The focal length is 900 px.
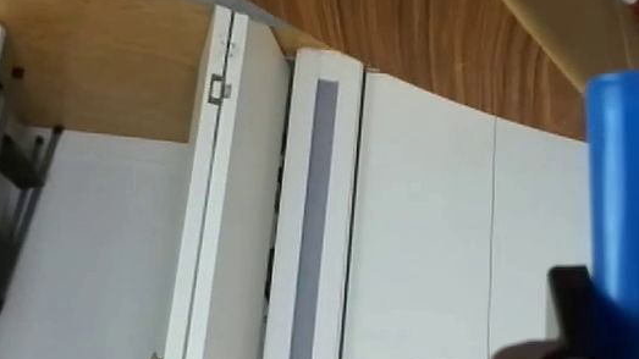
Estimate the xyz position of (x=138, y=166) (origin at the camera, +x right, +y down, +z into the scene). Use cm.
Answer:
(-56.2, -3.7, 301.1)

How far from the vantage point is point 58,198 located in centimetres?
293.9

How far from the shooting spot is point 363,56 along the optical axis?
0.57 metres

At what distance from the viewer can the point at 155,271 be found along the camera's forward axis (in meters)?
2.85

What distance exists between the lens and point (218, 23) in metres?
2.18

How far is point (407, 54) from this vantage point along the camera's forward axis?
0.56 metres

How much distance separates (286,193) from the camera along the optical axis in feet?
8.00

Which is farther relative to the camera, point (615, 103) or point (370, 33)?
point (370, 33)

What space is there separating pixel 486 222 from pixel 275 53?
74.1 centimetres

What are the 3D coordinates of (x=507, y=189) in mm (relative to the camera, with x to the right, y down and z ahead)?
(544, 29, 2547)

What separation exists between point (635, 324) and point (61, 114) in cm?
313.0

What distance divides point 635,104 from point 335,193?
7.576ft

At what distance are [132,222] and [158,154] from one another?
246mm

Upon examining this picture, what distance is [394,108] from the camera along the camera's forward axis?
2615mm

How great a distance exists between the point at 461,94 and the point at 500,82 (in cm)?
3.3

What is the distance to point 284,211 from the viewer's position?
2.42 meters

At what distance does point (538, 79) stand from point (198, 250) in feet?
4.60

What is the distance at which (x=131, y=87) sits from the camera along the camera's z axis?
2.88m

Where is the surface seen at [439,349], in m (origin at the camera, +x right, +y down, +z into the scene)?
(0.316, 0.451, 2.332)
